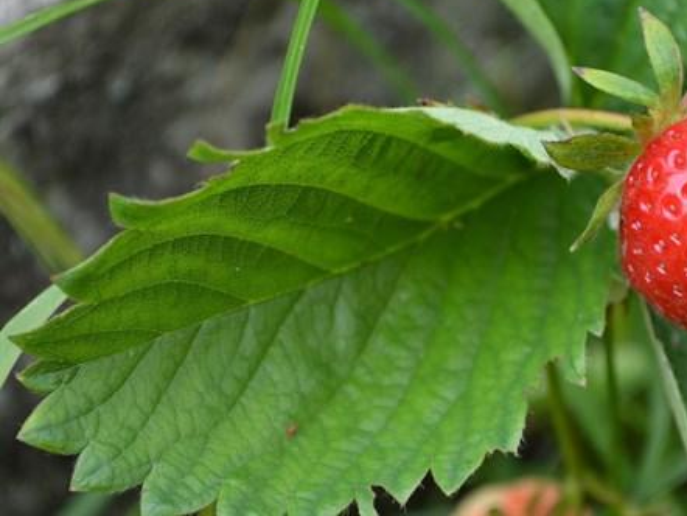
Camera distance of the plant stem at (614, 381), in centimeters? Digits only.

23.4

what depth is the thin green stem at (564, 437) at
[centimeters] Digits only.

23.9

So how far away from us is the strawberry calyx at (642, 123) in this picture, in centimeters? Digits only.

19.3

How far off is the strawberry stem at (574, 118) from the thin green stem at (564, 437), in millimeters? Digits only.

47

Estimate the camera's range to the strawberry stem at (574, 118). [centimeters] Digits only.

21.0

